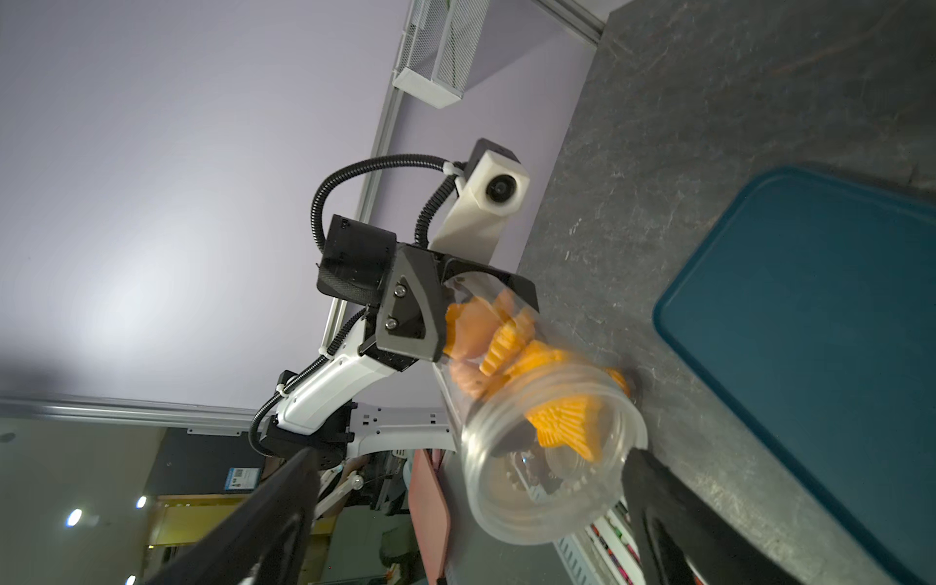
- the blue tray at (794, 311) offset from gripper (L/R): right by 31.4 cm
- remaining stroke from the gripper tips to the blue tray: 21.5 cm
